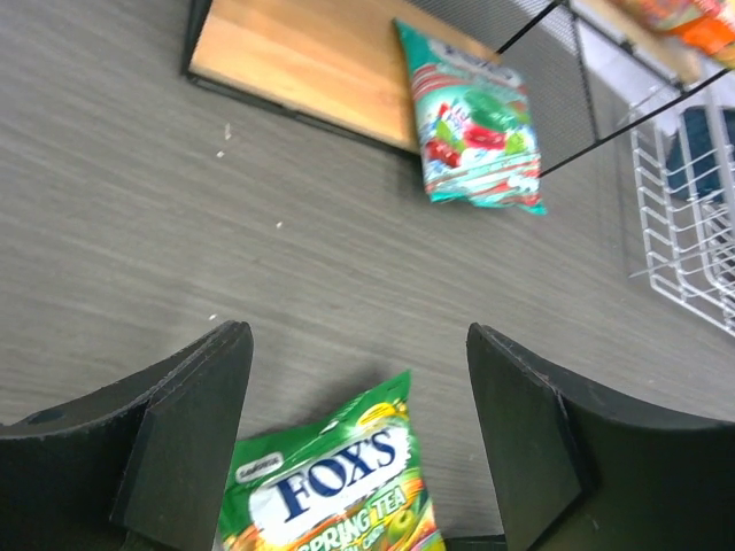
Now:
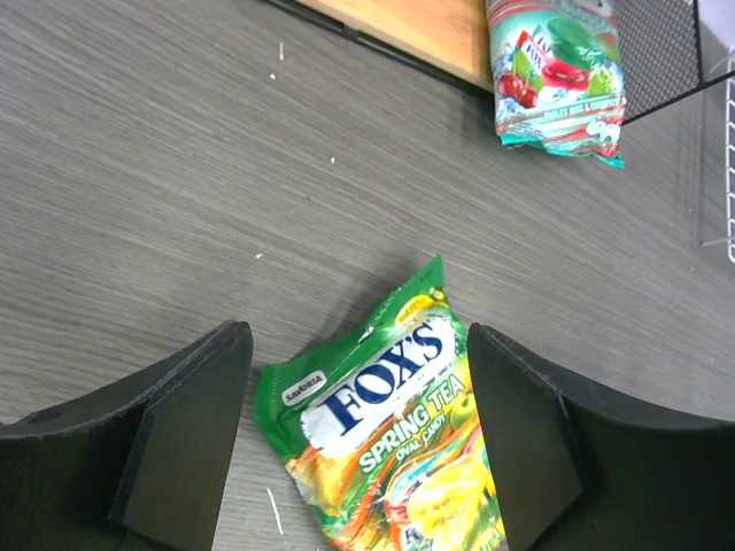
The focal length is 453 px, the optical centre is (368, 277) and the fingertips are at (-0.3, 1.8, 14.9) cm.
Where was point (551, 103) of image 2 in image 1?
[474, 162]
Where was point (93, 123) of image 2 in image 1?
[54, 206]
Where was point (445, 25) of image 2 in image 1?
[374, 101]
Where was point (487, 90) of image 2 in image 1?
[416, 154]
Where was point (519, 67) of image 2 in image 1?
[442, 133]
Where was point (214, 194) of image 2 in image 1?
[168, 263]
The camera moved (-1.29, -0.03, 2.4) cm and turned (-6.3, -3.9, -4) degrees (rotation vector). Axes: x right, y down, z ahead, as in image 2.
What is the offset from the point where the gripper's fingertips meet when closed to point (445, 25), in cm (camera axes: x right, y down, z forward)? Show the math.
Match in image 1: (374, 101)
Lens distortion: small
Without the rotation = (374, 101) rotated by (6.3, 3.9, 4) degrees = (421, 42)
Parallax in x = 421 − 445 = -24 px
Pixels from centre = 421 − 368 = 53 px
Depth = (focal length × move right − pixels from centre × move ahead) ÷ parallax = (453 × (-1.29) − 53 × 2.4) ÷ (-24) = (-584.37 − 127.2) ÷ (-24) = -711.57 ÷ (-24) = 29.6 cm
Right of the camera ≈ 5.0 cm
Down from the camera ≈ -16.7 cm
From the fingertips = (right, down, depth) − fingertips = (5.0, -16.7, 29.6) − (-0.3, 1.8, 14.9) = (5.3, -18.5, 14.7) cm
Is that point where the fingertips would close? no
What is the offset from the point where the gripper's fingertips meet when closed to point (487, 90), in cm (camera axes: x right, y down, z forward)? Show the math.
Match in image 1: (416, 154)
Lens distortion: small
Without the rotation = (416, 154) rotated by (6.3, 3.9, 4) degrees = (461, 102)
Parallax in x = 461 − 487 = -26 px
Pixels from centre = 461 − 368 = 93 px
Depth = (focal length × move right − pixels from centre × move ahead) ÷ parallax = (453 × (-1.29) − 93 × 2.4) ÷ (-26) = (-584.37 − 223.2) ÷ (-26) = -807.57 ÷ (-26) = 31.1 cm
Right of the camera ≈ 8.2 cm
Down from the camera ≈ -13.0 cm
From the fingertips = (right, down, depth) − fingertips = (8.2, -13.0, 31.1) − (-0.3, 1.8, 14.9) = (8.5, -14.8, 16.2) cm
Is that point where the fingertips would close? no
